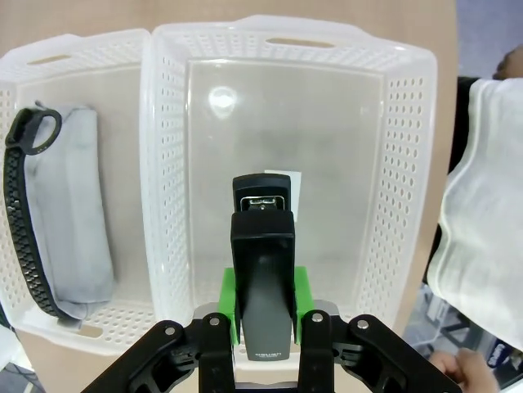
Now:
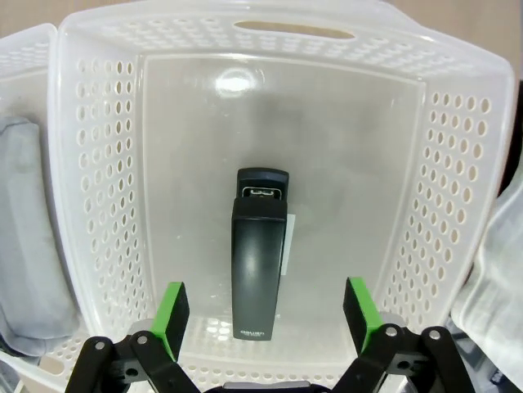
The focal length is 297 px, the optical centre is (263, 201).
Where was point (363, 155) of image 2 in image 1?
[345, 126]
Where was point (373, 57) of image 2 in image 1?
[346, 59]
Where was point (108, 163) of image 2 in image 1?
[172, 131]
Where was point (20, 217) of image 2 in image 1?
[76, 188]
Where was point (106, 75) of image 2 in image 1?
[174, 70]
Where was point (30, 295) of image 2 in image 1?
[76, 260]
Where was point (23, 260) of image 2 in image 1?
[73, 227]
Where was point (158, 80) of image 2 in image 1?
[202, 79]
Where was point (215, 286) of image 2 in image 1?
hidden
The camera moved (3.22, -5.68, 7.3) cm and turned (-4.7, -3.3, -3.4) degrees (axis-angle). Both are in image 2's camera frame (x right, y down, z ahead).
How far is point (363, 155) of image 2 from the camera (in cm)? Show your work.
Match in image 1: (345, 126)
Lens distortion: small
With the camera's turn undone = (345, 126) rotated by (4.7, 3.3, 3.4) degrees = (371, 104)
Disparity in y = 104 − 155 = -51 px
Pixels from centre = 104 − 201 = -97 px
Depth = (focal length × move down − pixels from centre × move ahead) / disparity = (297 × (-5.68) − (-97) × 7.3) / (-51) = (-1686.96 − (-708.1)) / (-51) = -978.86 / (-51) = 19.2 cm
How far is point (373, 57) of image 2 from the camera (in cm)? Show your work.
Match in image 1: (346, 59)
Lens distortion: too large to triangulate
Estimated depth ≈ 14.2 cm
